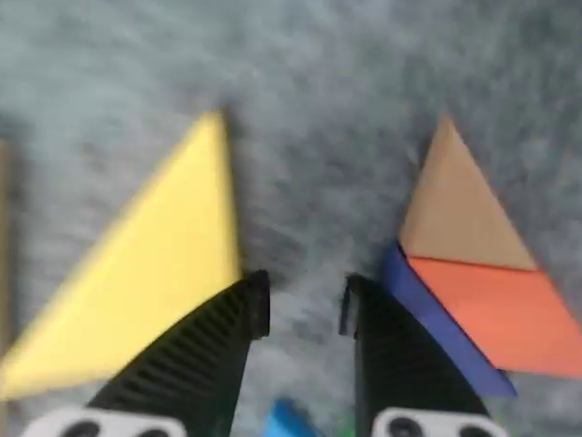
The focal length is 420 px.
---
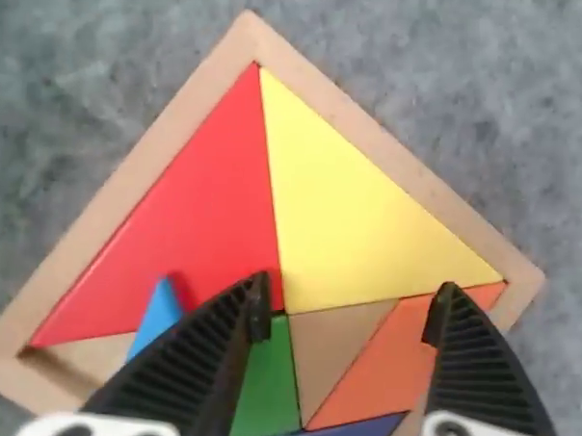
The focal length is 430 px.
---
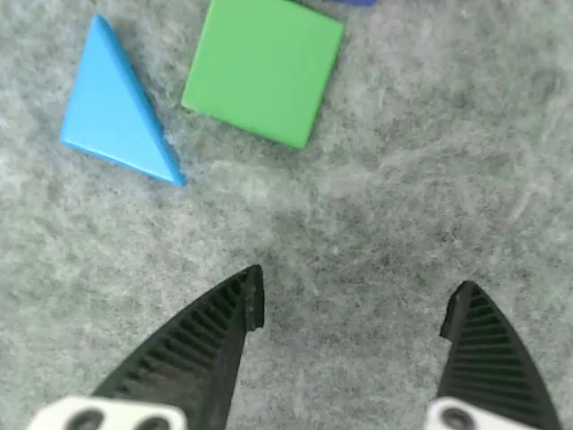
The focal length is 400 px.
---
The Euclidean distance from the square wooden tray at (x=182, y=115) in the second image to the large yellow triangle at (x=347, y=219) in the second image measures 5.5 cm.
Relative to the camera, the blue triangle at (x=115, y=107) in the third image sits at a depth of 10.8 cm.
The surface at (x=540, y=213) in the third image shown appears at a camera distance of 13.2 cm.
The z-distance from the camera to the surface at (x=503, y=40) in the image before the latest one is 13.6 cm.
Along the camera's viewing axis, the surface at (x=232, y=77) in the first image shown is 9.7 cm out.
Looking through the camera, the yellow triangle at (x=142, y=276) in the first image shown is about 12.1 cm away.
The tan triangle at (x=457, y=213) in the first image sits 10.2 cm from the camera.
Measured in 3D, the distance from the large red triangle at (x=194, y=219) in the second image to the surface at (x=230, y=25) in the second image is 5.6 cm.
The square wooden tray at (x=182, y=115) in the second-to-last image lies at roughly 12.1 cm from the camera.
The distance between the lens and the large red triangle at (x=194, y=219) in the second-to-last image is 12.2 cm.
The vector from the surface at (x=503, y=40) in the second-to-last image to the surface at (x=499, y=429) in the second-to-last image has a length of 11.5 cm.
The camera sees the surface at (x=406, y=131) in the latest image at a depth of 12.3 cm.
